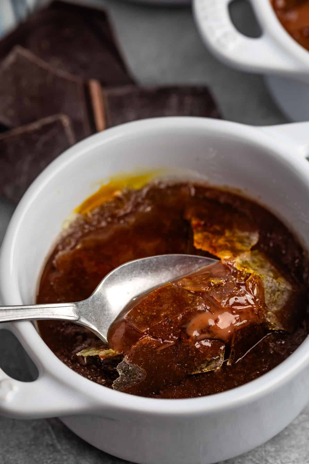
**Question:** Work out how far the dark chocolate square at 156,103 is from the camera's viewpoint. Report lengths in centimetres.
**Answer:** Approx. 37.8 cm

